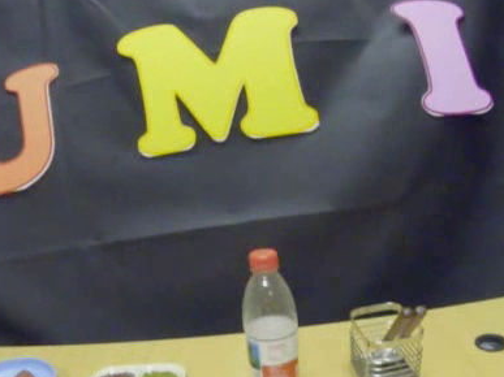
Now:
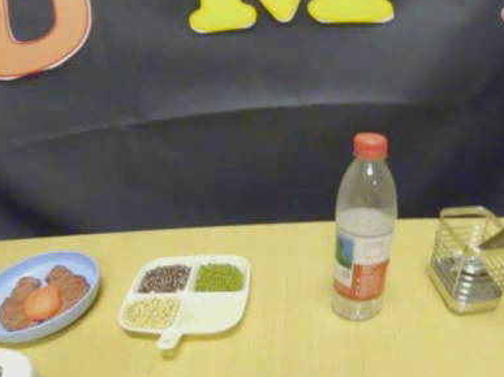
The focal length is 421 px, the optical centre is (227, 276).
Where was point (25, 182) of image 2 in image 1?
[0, 296]
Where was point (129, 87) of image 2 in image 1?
[88, 210]
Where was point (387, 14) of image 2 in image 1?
[312, 123]
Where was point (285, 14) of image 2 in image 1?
[221, 134]
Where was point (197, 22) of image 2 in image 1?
[145, 147]
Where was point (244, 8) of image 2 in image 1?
[184, 130]
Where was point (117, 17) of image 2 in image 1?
[77, 140]
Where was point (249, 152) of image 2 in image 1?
[195, 268]
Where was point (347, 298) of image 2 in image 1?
out of view
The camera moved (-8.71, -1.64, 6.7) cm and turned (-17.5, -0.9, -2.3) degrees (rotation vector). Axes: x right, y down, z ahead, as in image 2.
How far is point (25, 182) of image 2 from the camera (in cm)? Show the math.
Match in image 1: (0, 296)
Lens distortion: too large to triangulate
Depth ~ 78.7 cm
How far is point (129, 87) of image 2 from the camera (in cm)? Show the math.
Match in image 1: (88, 210)
Lens distortion: too large to triangulate
Depth ~ 68.3 cm
